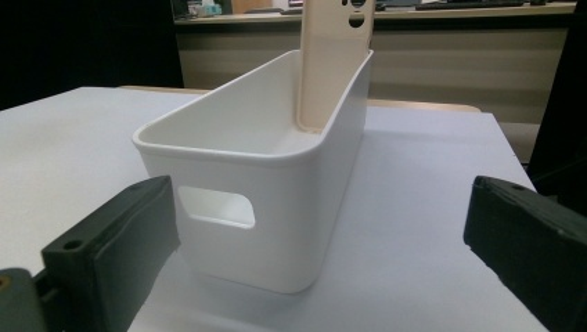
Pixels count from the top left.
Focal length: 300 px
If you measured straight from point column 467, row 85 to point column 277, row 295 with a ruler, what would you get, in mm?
1527 mm
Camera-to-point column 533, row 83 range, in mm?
1298 mm
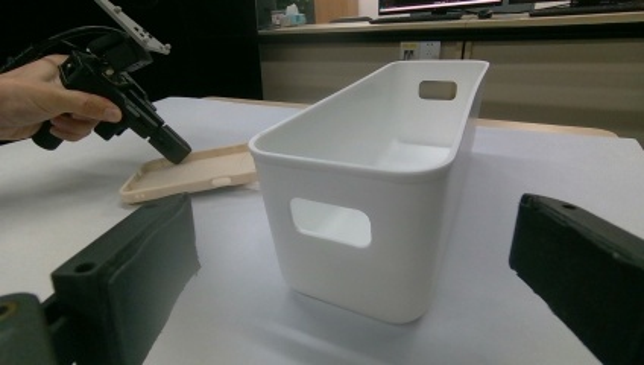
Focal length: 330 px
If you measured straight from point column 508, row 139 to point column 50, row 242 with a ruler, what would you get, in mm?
472 mm
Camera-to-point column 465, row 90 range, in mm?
344 mm
